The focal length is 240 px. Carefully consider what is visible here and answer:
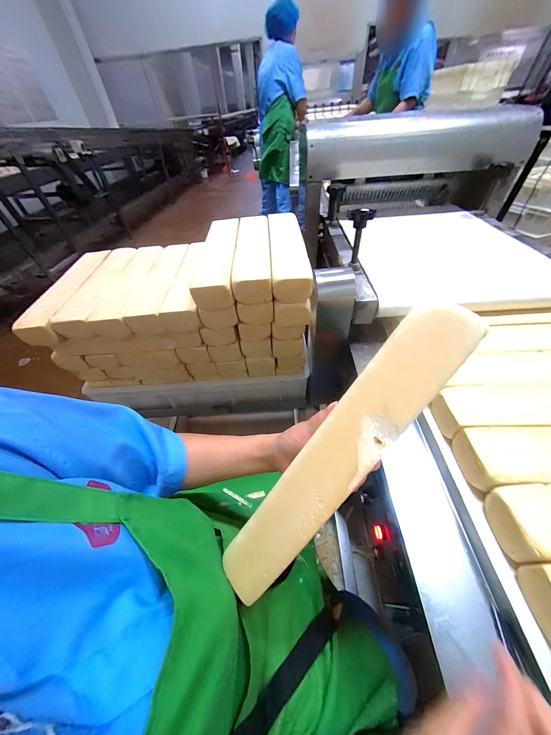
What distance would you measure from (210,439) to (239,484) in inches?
7.88

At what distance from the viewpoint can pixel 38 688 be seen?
138 mm

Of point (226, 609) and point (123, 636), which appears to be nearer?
point (123, 636)

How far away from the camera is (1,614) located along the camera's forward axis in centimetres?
14.3

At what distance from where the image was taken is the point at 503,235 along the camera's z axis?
0.68 meters

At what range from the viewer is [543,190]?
1471mm

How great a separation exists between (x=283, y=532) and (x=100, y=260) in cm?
81.6

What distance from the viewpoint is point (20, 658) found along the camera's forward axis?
0.14m

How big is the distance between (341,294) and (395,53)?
2.50 m

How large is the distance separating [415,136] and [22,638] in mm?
1195

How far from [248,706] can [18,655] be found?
26.9cm

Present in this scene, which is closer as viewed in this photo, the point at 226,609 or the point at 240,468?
the point at 226,609

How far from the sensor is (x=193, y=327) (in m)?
0.53

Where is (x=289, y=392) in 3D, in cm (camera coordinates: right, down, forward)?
(4.0, 7.3, 69.9)

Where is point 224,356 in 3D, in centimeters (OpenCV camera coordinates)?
(-12.8, -2.8, 60.7)

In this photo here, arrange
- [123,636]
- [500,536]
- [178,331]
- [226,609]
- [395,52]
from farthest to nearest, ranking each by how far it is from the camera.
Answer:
[395,52] → [178,331] → [500,536] → [226,609] → [123,636]

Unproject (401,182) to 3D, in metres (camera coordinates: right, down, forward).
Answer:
(0.472, -0.693, 0.901)

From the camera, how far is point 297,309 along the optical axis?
0.49 metres

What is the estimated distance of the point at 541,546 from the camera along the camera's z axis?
0.846ft

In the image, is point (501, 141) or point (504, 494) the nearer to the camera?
point (504, 494)

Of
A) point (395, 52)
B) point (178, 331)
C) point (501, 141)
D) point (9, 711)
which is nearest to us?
point (9, 711)

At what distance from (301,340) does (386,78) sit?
2193 millimetres

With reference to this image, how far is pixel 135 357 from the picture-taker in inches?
23.44
